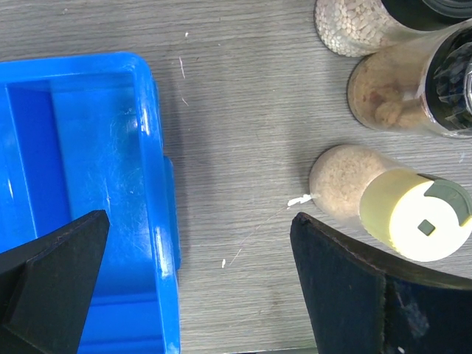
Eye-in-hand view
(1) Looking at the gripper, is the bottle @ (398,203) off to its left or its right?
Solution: right
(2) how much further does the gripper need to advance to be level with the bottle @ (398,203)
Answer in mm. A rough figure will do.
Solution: 16
